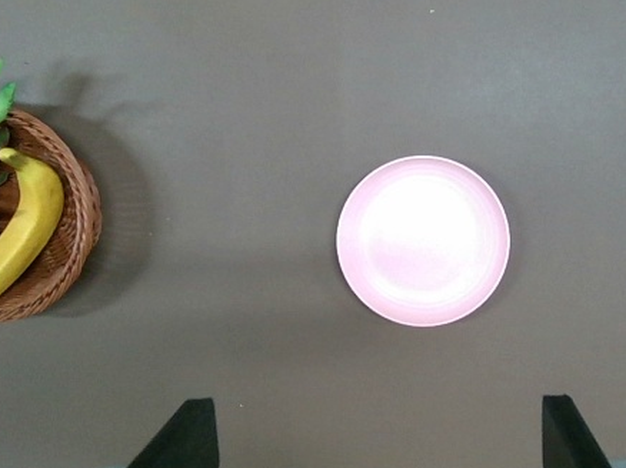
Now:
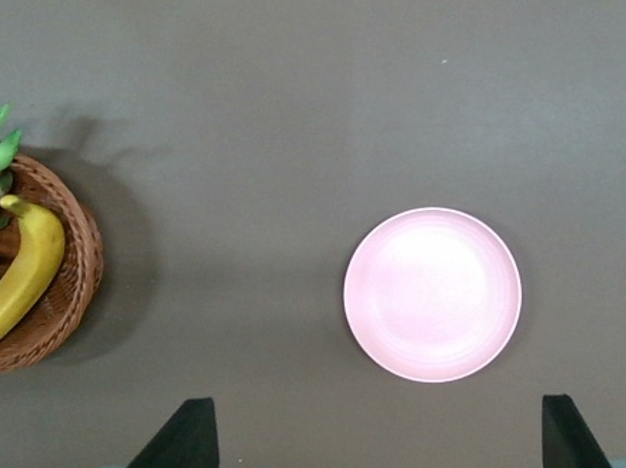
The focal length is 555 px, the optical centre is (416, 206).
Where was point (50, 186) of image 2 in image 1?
[46, 140]
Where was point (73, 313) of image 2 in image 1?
[74, 264]
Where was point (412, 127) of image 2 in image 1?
[400, 77]
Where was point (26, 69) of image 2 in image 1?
[18, 26]
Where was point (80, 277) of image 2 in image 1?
[80, 229]
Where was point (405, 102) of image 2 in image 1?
[393, 52]
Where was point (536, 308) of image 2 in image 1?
[525, 254]
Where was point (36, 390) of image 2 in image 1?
[42, 341]
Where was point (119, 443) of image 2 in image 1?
[123, 390]
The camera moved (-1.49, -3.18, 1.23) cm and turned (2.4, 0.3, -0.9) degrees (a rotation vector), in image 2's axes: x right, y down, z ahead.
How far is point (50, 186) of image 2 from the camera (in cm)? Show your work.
Match in image 1: (46, 140)
Lens distortion: small
Corrected for the turn = (46, 140) rotated by (-2.4, -0.3, 0.9) degrees = (44, 157)
Shift in y = 157 - 186 = -29 px
Pixels from centre = 157 - 206 = -49 px
Depth = (focal length * move down - pixels from centre * move ahead) / shift = (555 * (-3.18) - (-49) * 1.23) / (-29) = (-1764.9 - (-60.27)) / (-29) = -1704.63 / (-29) = 58.8 cm
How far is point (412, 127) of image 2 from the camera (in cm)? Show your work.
Match in image 1: (400, 77)
Lens distortion: small
Corrected for the turn = (400, 77) rotated by (-2.4, -0.3, 0.9) degrees = (399, 101)
Shift in y = 101 - 127 = -26 px
Pixels from centre = 101 - 206 = -105 px
Depth = (focal length * move down - pixels from centre * move ahead) / shift = (555 * (-3.18) - (-105) * 1.23) / (-26) = (-1764.9 - (-129.15)) / (-26) = -1635.75 / (-26) = 62.9 cm
